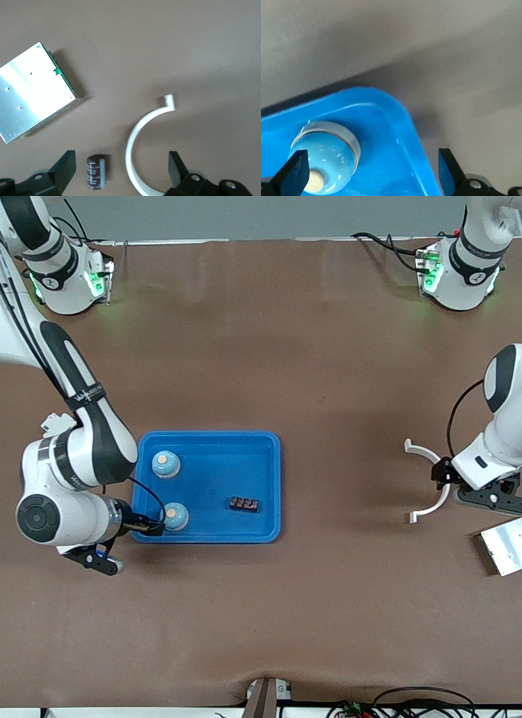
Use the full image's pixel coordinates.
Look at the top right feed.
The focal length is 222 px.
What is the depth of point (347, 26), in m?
0.174
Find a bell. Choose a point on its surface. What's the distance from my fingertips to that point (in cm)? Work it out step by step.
Where the fingertips would meet: pixel (373, 153), depth: about 16.4 cm
Bell: pixel (324, 157), depth: about 18.0 cm
Forward = object depth - fingertip depth = 18.0 - 16.4 = 1.6 cm
Right of the fingertips: about -4.1 cm
Down from the fingertips: about 0.9 cm
Straight-line distance = sqrt(forward^2 + right^2 + down^2) = sqrt(1.6^2 + (-4.1)^2 + 0.9^2) = 4.5 cm
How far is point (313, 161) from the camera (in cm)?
17.7
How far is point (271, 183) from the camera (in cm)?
11.3
